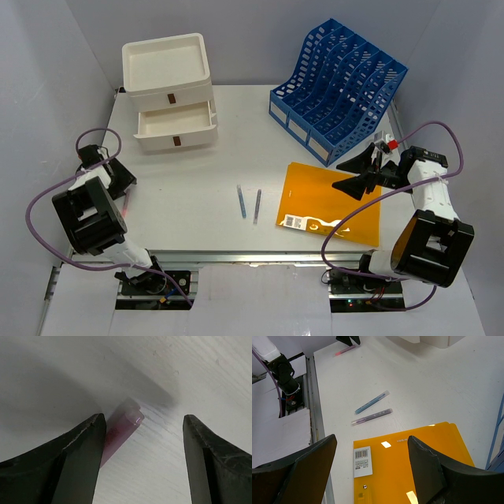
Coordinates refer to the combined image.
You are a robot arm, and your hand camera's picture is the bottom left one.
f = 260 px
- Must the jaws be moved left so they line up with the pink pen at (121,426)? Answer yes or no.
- Yes.
